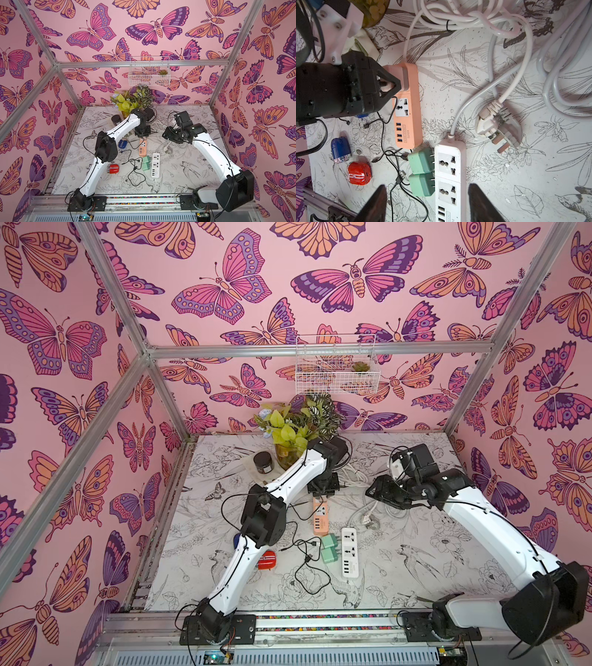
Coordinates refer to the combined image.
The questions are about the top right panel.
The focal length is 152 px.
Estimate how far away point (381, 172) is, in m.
0.397
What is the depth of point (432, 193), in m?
0.300
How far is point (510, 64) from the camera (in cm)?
22.8
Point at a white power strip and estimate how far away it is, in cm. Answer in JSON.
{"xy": [449, 152], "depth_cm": 25.8}
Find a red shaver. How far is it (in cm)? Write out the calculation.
Position in the image: (358, 173)
Endpoints: (348, 174), (371, 173)
Size in the image = √((371 - 348)² + (174 - 173)²) = 23 px
Real size ≈ 6.3 cm
Depth = focal length × real size / size in the image = 152 × 6.3 / 23 = 41.6 cm
